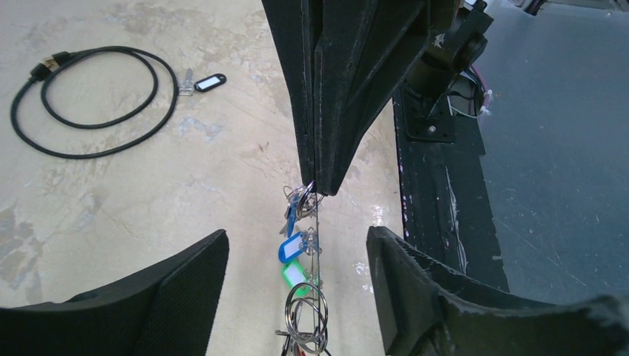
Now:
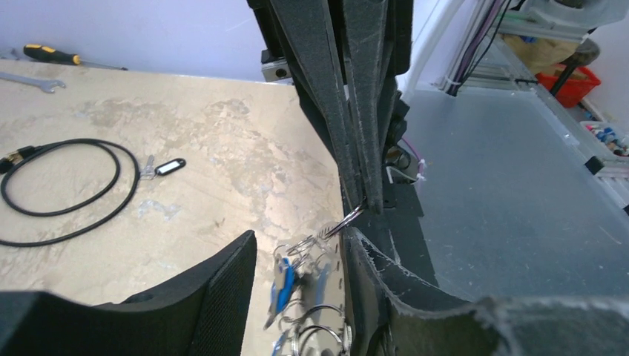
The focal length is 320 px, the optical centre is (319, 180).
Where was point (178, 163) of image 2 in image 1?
[218, 79]
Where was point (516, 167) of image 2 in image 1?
[599, 105]
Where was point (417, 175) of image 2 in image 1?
[482, 108]
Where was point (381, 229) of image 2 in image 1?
[437, 165]
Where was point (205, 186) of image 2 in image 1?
[248, 106]
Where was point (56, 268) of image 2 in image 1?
[103, 182]
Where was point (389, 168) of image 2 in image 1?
[450, 98]
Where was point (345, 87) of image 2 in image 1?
moved
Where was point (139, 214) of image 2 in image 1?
[180, 132]
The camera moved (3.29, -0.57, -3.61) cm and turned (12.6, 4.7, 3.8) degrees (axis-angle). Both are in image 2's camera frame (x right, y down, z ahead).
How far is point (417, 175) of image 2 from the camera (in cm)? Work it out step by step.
Match in image 1: (482, 108)
Lens distortion: small
With the camera's turn undone = (482, 108) rotated by (-12.6, -4.7, -3.8) degrees = (444, 172)
Parallax in x = 444 − 417 = 27 px
Pixels from centre = 444 − 319 = 125 px
Depth = (focal length × move right − pixels from centre × move ahead) ÷ parallax = (320 × 3.29 − 125 × (-3.61)) ÷ 27 = (1052.8 − (-451.25)) ÷ 27 = 1504.05 ÷ 27 = 55.7 cm
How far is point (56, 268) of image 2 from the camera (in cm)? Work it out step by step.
Match in image 1: (103, 182)
Lens distortion: small
With the camera's turn undone = (103, 182) rotated by (-12.6, -4.7, -3.8) degrees = (58, 273)
Parallax in y = 273 − 268 = 5 px, too small to triangulate
Depth by eye ≈ 36.8 cm
